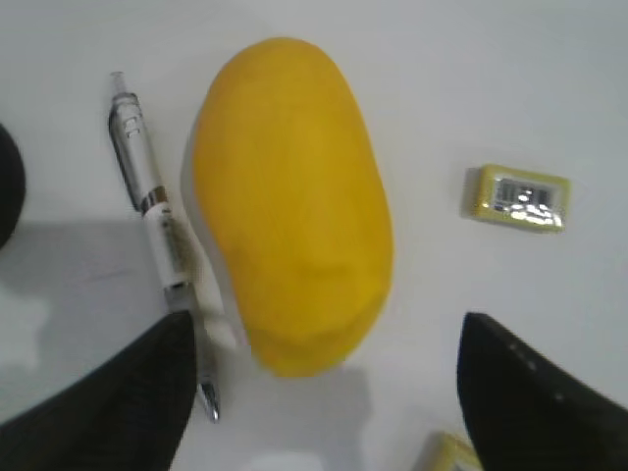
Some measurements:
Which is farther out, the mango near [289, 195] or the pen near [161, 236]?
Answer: The pen.
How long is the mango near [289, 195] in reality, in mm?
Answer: Approximately 117 millimetres.
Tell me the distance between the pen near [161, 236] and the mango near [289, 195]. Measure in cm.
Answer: Approximately 6.7 centimetres.
